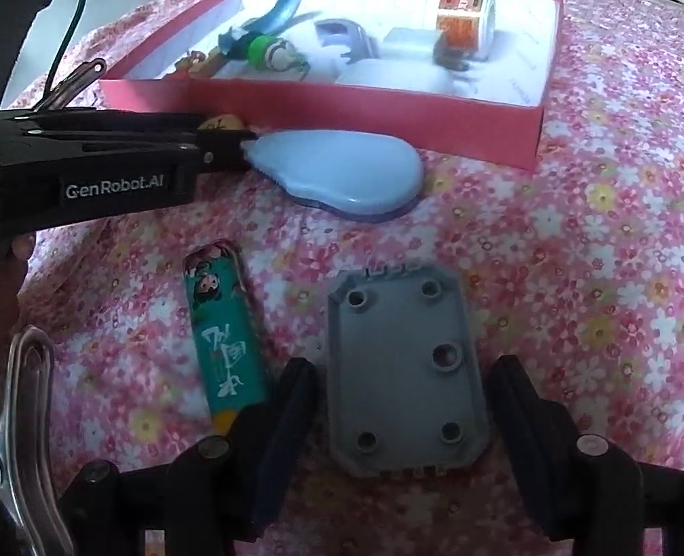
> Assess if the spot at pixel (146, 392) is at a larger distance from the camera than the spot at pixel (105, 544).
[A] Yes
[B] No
A
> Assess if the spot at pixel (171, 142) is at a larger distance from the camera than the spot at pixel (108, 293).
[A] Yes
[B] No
B
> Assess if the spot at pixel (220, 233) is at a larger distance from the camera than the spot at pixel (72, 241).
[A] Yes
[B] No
B
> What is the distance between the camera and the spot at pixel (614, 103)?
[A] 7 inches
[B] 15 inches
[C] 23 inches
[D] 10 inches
A
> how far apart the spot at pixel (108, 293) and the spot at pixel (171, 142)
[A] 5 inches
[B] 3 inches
B
